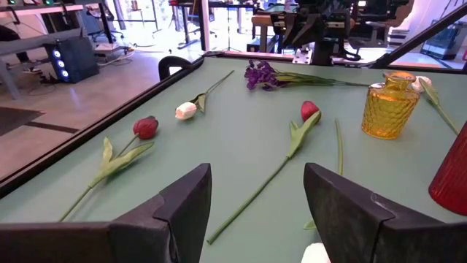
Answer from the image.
The forward distance from the fingertips along the gripper's pointing direction to the red vase is one hundred thirty-five millimetres.
Distance from the fingertips to the white tulip at (185, 112): three hundred forty-one millimetres.
The end effector points straight at the red vase after shifting two hundred thirty-two millimetres to the right and ninety-two millimetres down.
The lateral move that lines the hand up with the leaf at (117, 164) is one hundred seventy-two millimetres to the left.
The sideways and vertical offset from the gripper's axis to the stem at (221, 229) is twenty-six millimetres to the left and one hundred twenty-four millimetres down.
